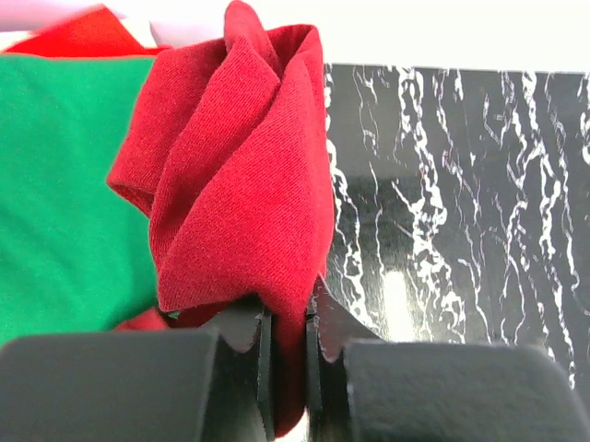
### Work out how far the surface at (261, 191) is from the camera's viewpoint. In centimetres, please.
Around 11.0 cm.

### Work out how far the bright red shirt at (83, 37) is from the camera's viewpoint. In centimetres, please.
Around 26.7 cm.

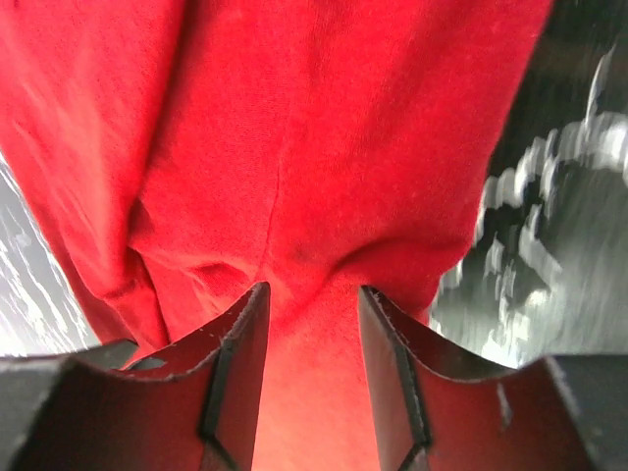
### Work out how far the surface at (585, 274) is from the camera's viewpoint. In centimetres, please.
Around 10.7 cm.

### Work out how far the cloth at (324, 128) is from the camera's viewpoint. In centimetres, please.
Around 12.2 cm.

